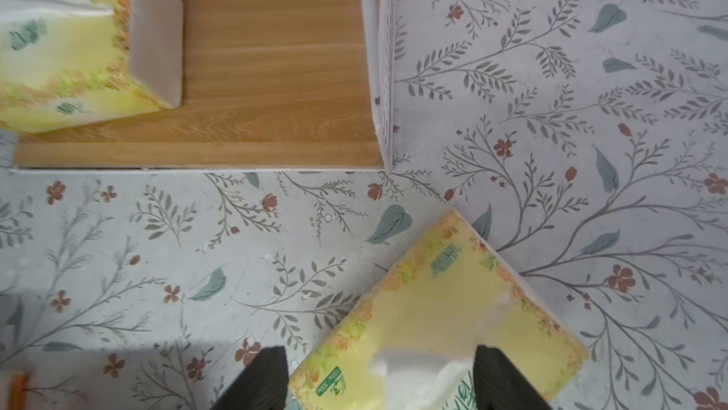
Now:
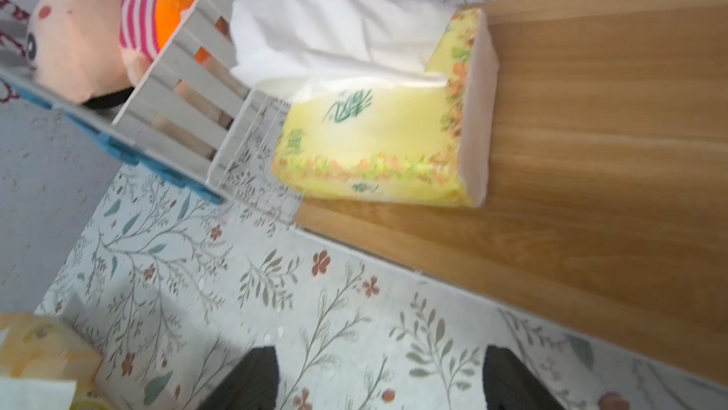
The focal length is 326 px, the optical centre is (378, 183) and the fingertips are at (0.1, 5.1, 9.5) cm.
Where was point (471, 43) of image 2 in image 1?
out of view
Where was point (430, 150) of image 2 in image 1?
[106, 62]
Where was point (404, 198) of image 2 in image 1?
[113, 113]
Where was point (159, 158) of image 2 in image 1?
out of view
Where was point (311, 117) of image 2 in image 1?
out of view
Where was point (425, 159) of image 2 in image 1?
[103, 70]
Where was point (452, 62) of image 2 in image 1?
out of view
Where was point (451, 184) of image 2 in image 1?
[132, 86]
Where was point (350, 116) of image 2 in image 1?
[28, 44]
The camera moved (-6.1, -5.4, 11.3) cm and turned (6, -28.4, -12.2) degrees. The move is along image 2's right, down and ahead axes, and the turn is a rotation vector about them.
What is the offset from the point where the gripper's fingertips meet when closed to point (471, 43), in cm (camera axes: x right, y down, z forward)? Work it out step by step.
Same point in image 1: out of view, so can't triangulate
Depth by eye ≈ 16.6 cm
Right of the camera ≈ 4.7 cm
Down from the camera ≈ -6.6 cm
From the fingertips = (right, down, depth) − fingertips = (4.7, -6.6, 16.6) − (0.1, 5.1, 9.5) = (4.6, -11.7, 7.1) cm
If I closed now, would that point be between the fingertips? no
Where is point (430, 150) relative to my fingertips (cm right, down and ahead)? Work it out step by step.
Same point in image 1: (106, 62)
Lens distortion: small
Without the rotation = (106, 62) rotated by (-6, 28.4, 12.2) degrees = (335, 93)
Shift in x = 335 − 430 = -95 px
Pixels from centre = 335 − 378 = -43 px
Depth = (focal length × move right − pixels from centre × move ahead) / shift = (326 × (-6.1) − (-43) × 11.3) / (-95) = (-1988.6 − (-485.9)) / (-95) = -1502.7 / (-95) = 15.8 cm
Right of the camera = (x − centre x) × depth / focal length = (430 − 378) × 15.8 / 326 = 2.5 cm
Down from the camera = (y − centre y) × depth / focal length = (150 − 183) × 15.8 / 326 = -1.6 cm
From the fingertips = (right, down, depth) − fingertips = (2.5, -1.6, 15.8) − (0.1, 5.1, 9.5) = (2.4, -6.7, 6.3) cm
If I closed now, would that point be between the fingertips? no
